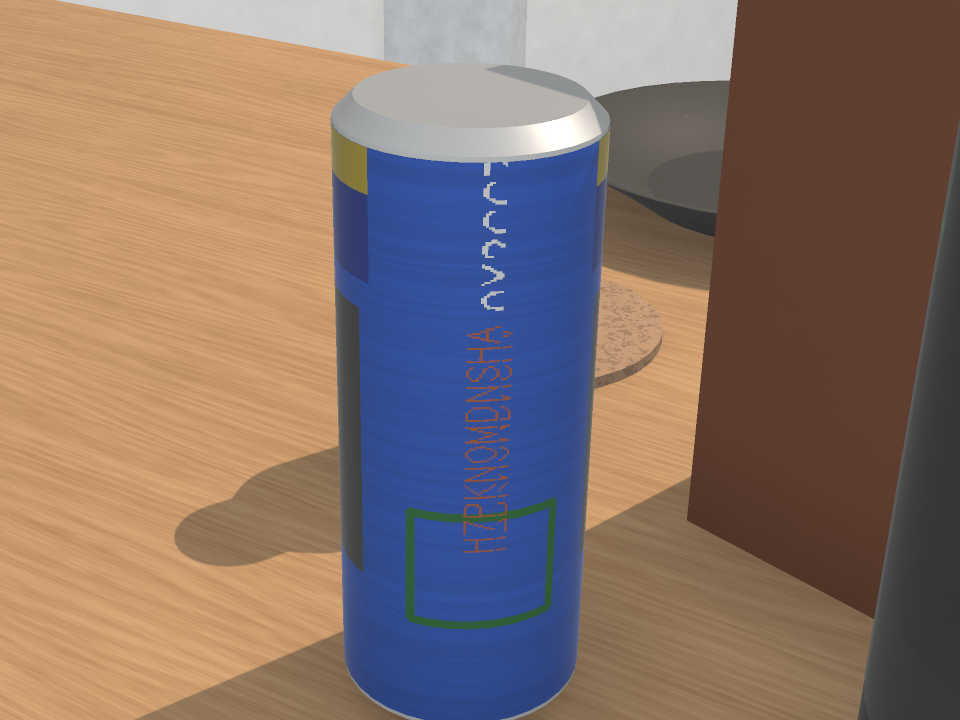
* **closest to lens, the can at (465, 381) or pixel (899, 441):** The can at (465, 381)
* **farther from lens, pixel (611, 168) or pixel (895, 241):** Pixel (611, 168)
* **pixel (15, 52) depth (from camera):** 821 millimetres
* **nearer of pixel (264, 123) and pixel (847, 413):** Pixel (847, 413)
* **pixel (547, 123) depth from viewpoint:** 258 millimetres
